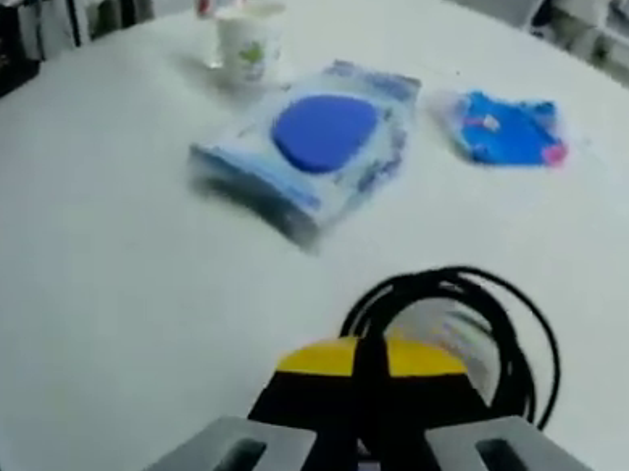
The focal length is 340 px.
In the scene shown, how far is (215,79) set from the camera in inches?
13.41

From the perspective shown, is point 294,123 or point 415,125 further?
point 415,125

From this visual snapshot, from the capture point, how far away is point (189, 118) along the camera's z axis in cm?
28.9

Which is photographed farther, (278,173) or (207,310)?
(278,173)

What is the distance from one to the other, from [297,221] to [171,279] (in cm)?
8.6

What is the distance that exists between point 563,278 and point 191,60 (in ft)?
1.51

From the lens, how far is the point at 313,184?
0.23 m

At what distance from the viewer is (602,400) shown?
0.13 meters

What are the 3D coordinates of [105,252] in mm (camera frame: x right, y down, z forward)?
(-136, 15, 193)

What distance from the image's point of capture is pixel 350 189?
225 millimetres

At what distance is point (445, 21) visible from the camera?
59.9 centimetres

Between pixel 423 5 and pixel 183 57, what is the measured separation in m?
0.65

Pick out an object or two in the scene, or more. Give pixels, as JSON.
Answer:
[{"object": "coiled black cable", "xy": [457, 326]}]

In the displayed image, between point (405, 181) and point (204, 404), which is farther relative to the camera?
point (405, 181)

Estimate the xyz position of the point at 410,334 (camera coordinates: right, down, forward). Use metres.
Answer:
(0.048, 0.053, 0.169)

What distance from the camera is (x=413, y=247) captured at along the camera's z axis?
0.21 metres

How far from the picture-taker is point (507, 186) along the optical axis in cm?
25.0

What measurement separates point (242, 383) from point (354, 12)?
66.4cm
